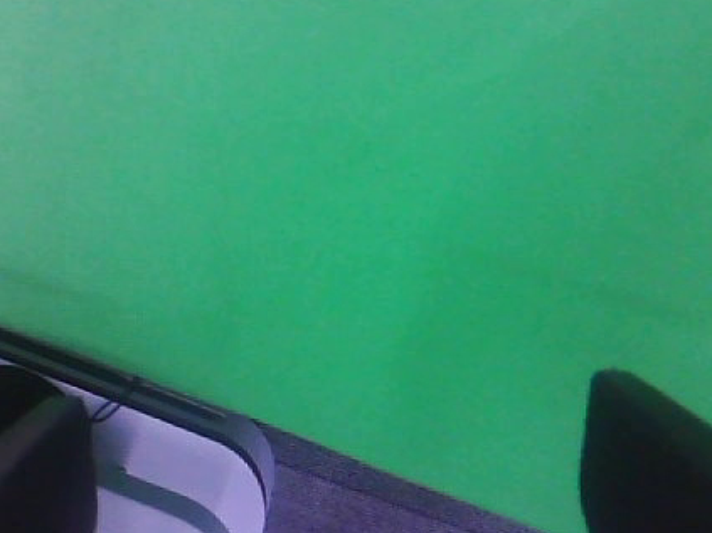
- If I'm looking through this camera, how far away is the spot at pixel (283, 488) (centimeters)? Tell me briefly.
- The depth of the spot at pixel (283, 488) is 109.1 centimeters.
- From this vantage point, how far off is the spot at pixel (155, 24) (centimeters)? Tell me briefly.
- The depth of the spot at pixel (155, 24) is 35.3 centimeters.
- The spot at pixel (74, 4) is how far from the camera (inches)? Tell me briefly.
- The distance from the camera to the spot at pixel (74, 4) is 13.9 inches.
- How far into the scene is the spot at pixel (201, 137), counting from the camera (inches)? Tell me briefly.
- The z-distance from the camera to the spot at pixel (201, 137) is 13.9 inches.
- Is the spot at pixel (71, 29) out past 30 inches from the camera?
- no
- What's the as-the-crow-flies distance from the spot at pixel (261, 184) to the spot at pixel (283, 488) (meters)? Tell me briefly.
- distance from the spot at pixel (261, 184) to the spot at pixel (283, 488) is roughly 0.806 meters
